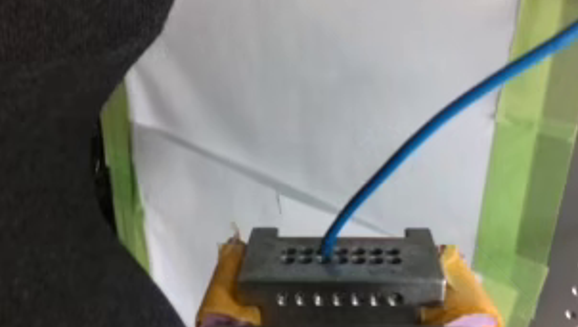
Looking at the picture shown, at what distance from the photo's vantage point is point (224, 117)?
0.537 metres

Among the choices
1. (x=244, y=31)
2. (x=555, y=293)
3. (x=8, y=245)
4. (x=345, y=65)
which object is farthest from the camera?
(x=8, y=245)

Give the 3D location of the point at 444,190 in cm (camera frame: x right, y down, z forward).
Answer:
(11.4, 2.0, 41.4)

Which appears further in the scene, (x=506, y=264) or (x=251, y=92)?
(x=251, y=92)

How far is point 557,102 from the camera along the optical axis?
347 mm

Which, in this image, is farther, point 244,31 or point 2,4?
point 244,31

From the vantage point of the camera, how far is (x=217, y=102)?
536mm

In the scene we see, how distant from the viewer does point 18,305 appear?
59.4 centimetres

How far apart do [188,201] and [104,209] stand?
14.8 centimetres

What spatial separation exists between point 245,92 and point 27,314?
0.321 m

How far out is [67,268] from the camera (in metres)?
0.641

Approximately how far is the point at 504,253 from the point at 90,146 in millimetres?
455

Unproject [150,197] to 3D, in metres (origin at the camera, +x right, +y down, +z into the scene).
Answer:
(-0.150, 0.038, 0.637)

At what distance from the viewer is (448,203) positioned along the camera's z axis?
41.6cm

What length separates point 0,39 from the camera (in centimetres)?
42.1

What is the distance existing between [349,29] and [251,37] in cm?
9.7

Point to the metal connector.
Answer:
[341,270]

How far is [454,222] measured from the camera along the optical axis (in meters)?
0.418
